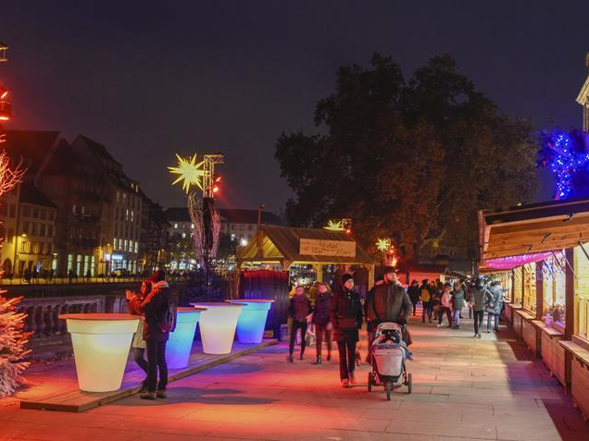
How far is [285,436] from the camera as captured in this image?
318 inches

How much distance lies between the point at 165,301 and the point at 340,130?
38.4 metres

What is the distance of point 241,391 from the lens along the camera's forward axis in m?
11.4

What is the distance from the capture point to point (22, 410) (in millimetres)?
9373

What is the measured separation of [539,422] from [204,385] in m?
5.63

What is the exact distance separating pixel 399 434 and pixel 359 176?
1519 inches

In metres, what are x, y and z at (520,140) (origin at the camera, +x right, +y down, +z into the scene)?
(16.32, -5.83, 48.98)

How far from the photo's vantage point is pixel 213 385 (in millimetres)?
12146

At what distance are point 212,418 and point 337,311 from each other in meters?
4.07

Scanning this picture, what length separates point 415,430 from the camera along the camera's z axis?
8491 millimetres

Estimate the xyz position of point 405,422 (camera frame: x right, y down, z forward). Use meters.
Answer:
(1.45, 2.65, 8.95)

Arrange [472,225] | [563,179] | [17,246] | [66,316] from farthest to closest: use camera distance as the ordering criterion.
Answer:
[17,246] → [472,225] → [66,316] → [563,179]

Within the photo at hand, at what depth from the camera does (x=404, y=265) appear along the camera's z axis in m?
46.4

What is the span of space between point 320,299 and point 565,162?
7816mm

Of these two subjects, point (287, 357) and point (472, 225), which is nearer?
point (287, 357)

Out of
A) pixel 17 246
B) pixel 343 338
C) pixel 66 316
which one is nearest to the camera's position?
pixel 66 316

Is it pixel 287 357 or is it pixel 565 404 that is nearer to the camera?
pixel 565 404

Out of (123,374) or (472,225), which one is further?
(472,225)

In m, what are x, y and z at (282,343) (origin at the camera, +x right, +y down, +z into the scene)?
(-0.34, 3.71, 20.72)

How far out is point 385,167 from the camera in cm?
4365

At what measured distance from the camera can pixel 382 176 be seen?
43546mm

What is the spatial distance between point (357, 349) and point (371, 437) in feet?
35.4

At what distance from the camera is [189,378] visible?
12.9 metres
